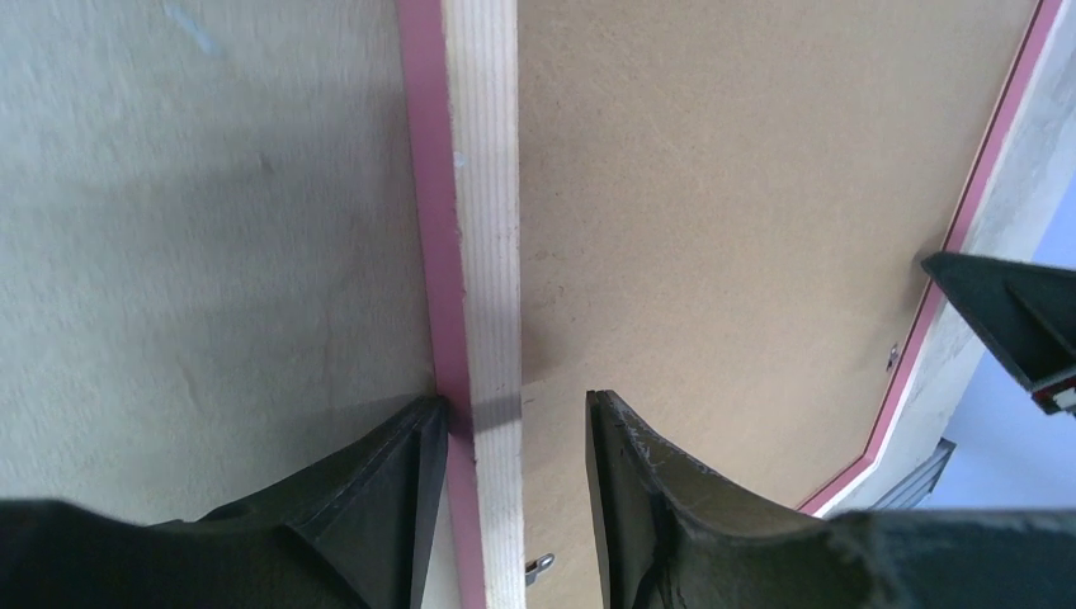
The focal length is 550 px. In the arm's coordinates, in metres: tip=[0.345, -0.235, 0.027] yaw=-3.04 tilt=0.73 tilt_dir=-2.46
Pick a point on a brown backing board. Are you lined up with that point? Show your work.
Brown backing board: at (753, 132)
Going straight down, the gripper lands at: (509, 394)
Offset right in the image ≈ 0.102 m
Offset up in the image ≈ 0.061 m
Image right, in the arm's axes = (cos(yaw), sin(yaw)) = (cos(-3.04), sin(-3.04)) = (-0.995, -0.101)
Image up, in the arm's axes = (-sin(yaw), cos(yaw)) = (0.101, -0.995)
Move = offset right × image right + offset up × image up = 0.102 × (-0.995, -0.101) + 0.061 × (0.101, -0.995) = (-0.095, -0.071) m
Goal = tip + move = (0.345, -0.235) + (-0.095, -0.071) = (0.250, -0.306) m
Distance to move = √((-0.095)² + (-0.071)²) = 0.119 m
Lined up (within 0.02 m)? 0.119 ≥ 0.02, so no
